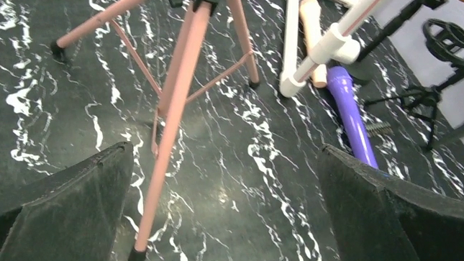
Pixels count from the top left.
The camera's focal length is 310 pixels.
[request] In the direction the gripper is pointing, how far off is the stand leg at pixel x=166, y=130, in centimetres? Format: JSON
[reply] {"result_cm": 9.5}
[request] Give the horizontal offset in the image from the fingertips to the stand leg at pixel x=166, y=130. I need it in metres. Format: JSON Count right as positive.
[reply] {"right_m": -0.057}
